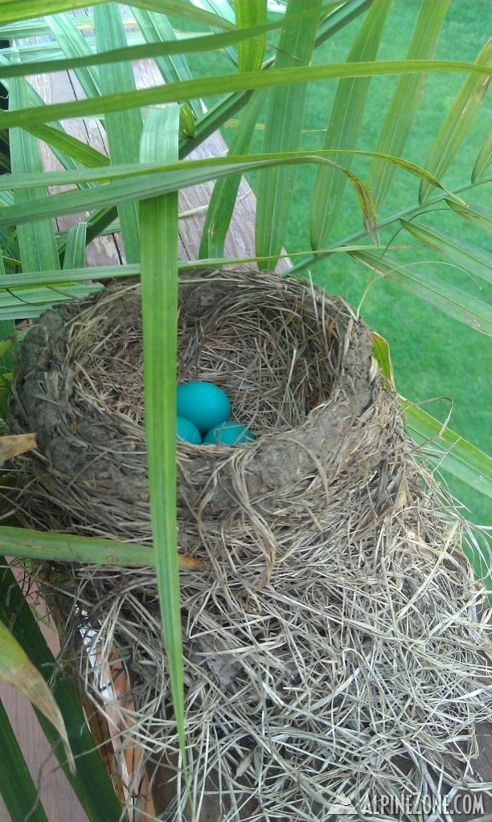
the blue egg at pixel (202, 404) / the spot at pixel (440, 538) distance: 5 in.
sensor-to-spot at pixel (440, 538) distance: 14 in.
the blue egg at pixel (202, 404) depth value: 15 in.
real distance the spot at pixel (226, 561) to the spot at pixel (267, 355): 5 in.
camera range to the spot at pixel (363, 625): 12 in.
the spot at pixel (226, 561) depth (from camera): 12 in.
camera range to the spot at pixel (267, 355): 16 in.
